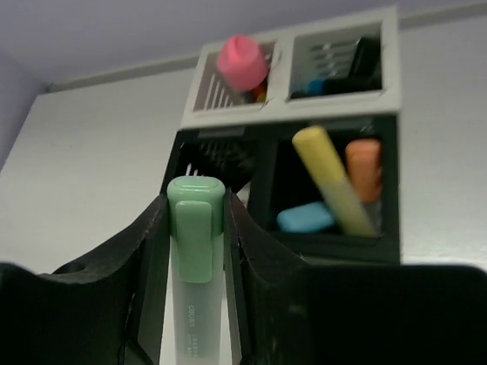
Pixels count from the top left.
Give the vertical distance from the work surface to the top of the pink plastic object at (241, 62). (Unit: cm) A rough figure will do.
The top of the pink plastic object at (241, 62) is 16 cm above the work surface.

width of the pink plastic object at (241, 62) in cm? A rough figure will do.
Edge to edge, the pink plastic object at (241, 62) spans 4 cm.

